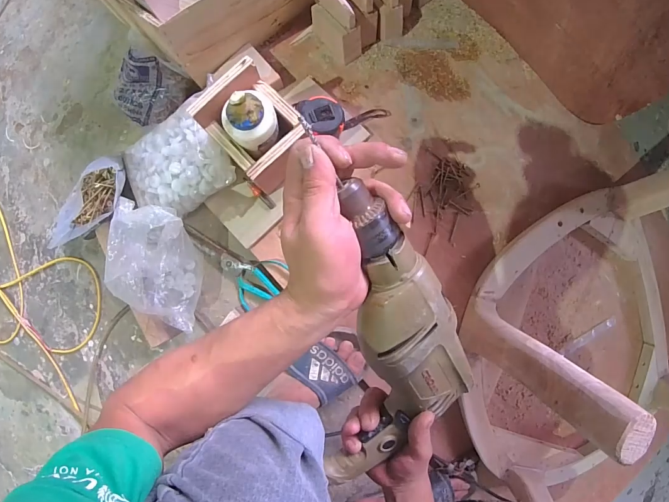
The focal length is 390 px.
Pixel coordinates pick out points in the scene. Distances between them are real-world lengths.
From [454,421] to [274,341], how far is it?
1.540ft

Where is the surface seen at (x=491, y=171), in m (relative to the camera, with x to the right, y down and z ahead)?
(0.266, -0.133, 0.605)

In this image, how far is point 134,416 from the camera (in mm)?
270

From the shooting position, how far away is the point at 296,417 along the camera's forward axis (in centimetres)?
33.3

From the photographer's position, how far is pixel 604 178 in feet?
2.024

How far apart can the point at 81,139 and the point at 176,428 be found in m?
0.594

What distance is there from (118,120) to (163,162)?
0.685 ft

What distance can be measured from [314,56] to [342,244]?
479mm

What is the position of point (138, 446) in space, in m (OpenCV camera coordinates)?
(-0.137, 0.141, 0.226)

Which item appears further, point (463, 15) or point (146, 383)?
point (463, 15)

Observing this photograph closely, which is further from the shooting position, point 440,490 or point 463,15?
point 463,15

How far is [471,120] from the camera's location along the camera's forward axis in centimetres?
61.0

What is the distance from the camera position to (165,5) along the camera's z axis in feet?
1.380

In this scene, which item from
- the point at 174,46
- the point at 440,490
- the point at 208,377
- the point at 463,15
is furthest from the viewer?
the point at 463,15

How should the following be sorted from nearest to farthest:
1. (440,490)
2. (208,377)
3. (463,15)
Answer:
(208,377)
(440,490)
(463,15)

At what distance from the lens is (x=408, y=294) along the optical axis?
0.947ft

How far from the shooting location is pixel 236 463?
0.198m

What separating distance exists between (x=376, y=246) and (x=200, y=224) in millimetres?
407

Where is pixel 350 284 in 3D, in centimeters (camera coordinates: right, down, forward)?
(1.1, 2.4, 27.1)

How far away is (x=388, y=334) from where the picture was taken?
296mm

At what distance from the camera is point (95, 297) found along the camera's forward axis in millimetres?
601

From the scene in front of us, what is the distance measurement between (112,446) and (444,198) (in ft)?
1.815

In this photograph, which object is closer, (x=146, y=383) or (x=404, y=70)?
(x=146, y=383)
